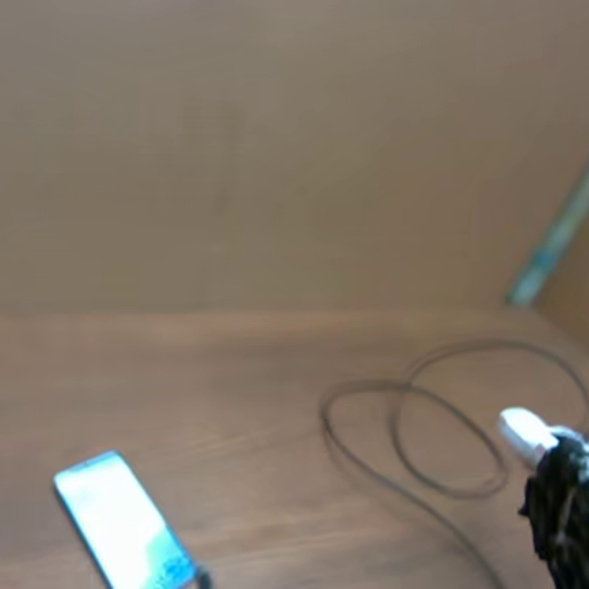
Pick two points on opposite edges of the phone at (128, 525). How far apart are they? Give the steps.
True size ≈ 7.3 cm
Edge pixels: (89, 548), (157, 509)
Size in the image = √((157 - 89)² + (548 - 509)²) = 78 px
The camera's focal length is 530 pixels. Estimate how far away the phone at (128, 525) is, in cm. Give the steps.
Depth = focal length · true size / size in the image = 530 · 7.3 / 78 = 49.6 cm
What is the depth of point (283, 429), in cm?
68.7
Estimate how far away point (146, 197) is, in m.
0.728
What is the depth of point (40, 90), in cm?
61.2
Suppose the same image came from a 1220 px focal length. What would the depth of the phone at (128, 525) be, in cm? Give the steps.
Depth = focal length · true size / size in the image = 1220 · 7.3 / 78 = 114.2 cm
